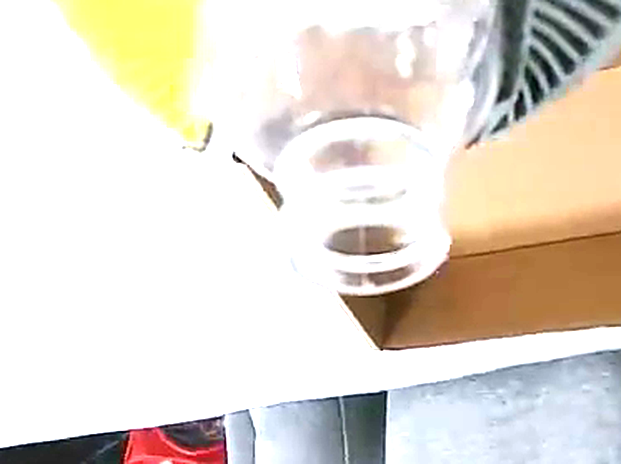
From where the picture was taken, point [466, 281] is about 39.0 centimetres away.
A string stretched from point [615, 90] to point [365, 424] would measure 36.1 centimetres.
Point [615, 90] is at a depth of 30.2 centimetres.
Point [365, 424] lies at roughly 58.5 centimetres from the camera.
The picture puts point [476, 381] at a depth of 52.6 centimetres.
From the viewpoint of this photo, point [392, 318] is 39.7 centimetres away.
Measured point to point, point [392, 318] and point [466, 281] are 4.4 centimetres apart.
